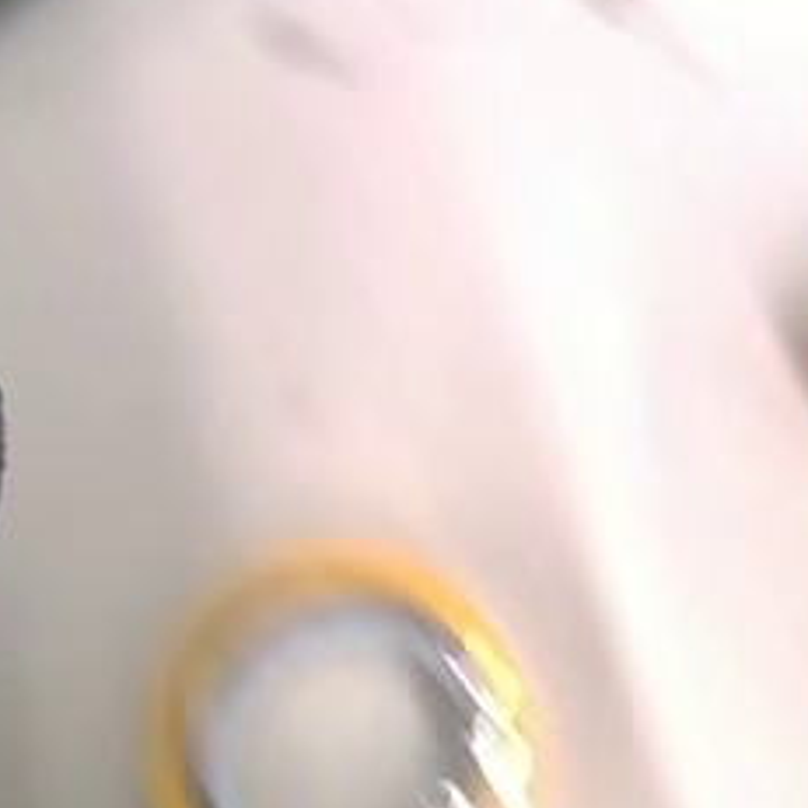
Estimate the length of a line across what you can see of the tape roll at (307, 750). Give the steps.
Actual size ≈ 4.7 cm
Edges: (148, 750), (536, 750)
Size in the image = 536 − 148 = 388 px
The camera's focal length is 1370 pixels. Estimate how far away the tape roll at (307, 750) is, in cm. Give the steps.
Depth = focal length × actual size ÷ size in the image = 1370 × 4.7 ÷ 388 = 16.6 cm
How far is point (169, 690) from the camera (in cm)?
16.6
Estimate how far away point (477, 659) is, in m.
0.173
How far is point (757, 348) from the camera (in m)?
0.192
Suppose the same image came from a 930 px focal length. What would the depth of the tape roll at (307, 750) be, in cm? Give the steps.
Depth = focal length × actual size ÷ size in the image = 930 × 4.7 ÷ 388 = 11.3 cm
